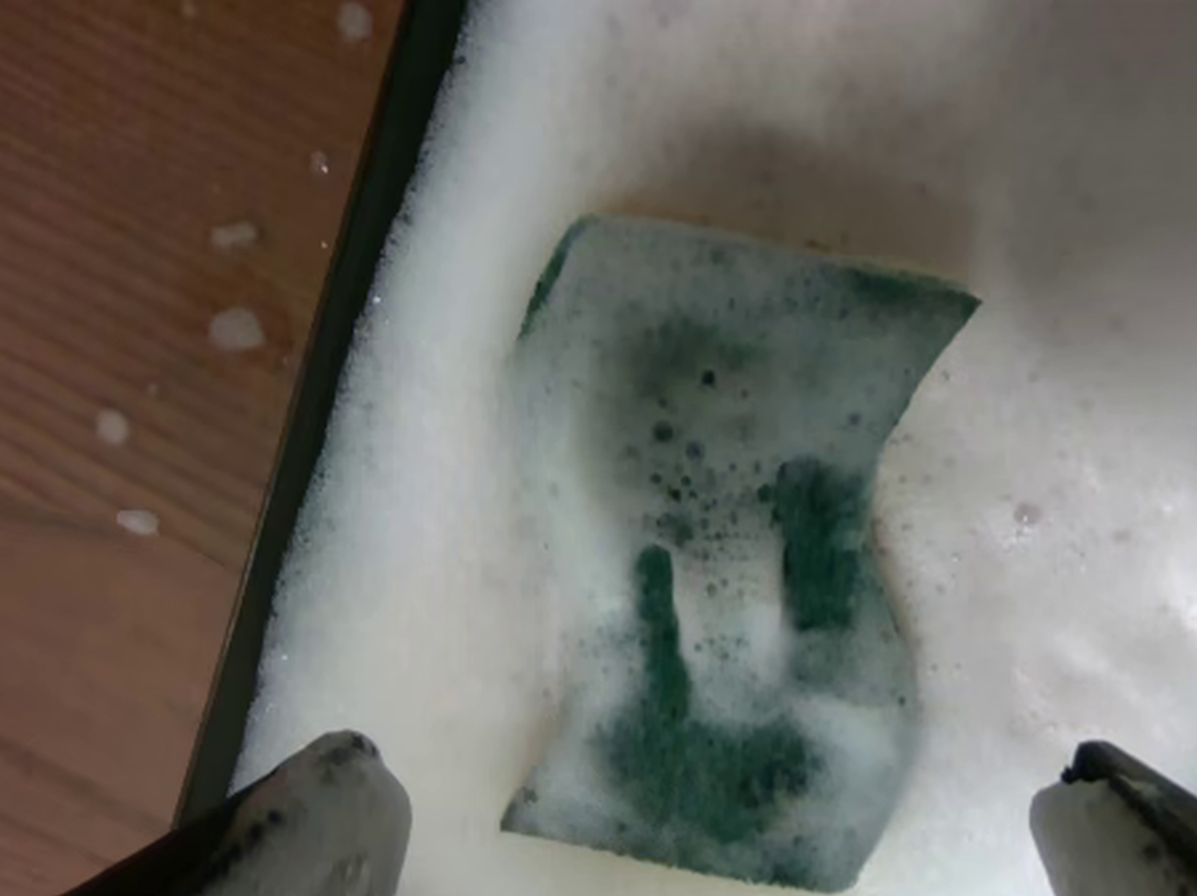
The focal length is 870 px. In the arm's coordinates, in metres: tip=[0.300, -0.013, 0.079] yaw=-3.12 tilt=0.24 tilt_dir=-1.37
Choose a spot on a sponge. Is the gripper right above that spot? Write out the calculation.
Sponge: pixel (727, 626)
Spot straight below the gripper: (730, 579)
Offset right in the picture ≈ 0.000 m
Offset up in the picture ≈ -0.010 m
Picture right, in the arm's axes = (cos(yaw), sin(yaw)) = (cos(-3.12), sin(-3.12)) = (-1.000, -0.022)
Picture up, in the arm's axes = (-sin(yaw), cos(yaw)) = (0.022, -1.000)
Move = offset right × picture right + offset up × picture up = 0.000 × (-1.000, -0.022) + (-0.010) × (0.022, -1.000) = (0.000, 0.010) m
Target = tip + move = (0.300, -0.013) + (0.000, 0.010) = (0.300, -0.003) m
Length of the move = √(0.000² + 0.010²) = 0.010 m
Lined up (within 0.02 m)? 0.010 < 0.02, so yes
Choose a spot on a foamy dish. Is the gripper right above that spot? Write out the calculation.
Foamy dish: pixel (339, 373)
Spot straight below the gripper: (730, 579)
Offset right in the picture ≈ -0.082 m
Offset up in the picture ≈ 0.035 m
Picture right, in the arm's axes = (cos(yaw), sin(yaw)) = (cos(-3.12), sin(-3.12)) = (-1.000, -0.022)
Picture up, in the arm's axes = (-sin(yaw), cos(yaw)) = (0.022, -1.000)
Move = offset right × picture right + offset up × picture up = -0.082 × (-1.000, -0.022) + 0.035 × (0.022, -1.000) = (0.083, -0.033) m
Target = tip + move = (0.300, -0.013) + (0.083, -0.033) = (0.383, -0.046) m
Length of the move = √(0.083² + (-0.033)²) = 0.089 m
Lined up (within 0.02 m)? 0.089 ≥ 0.02, so no
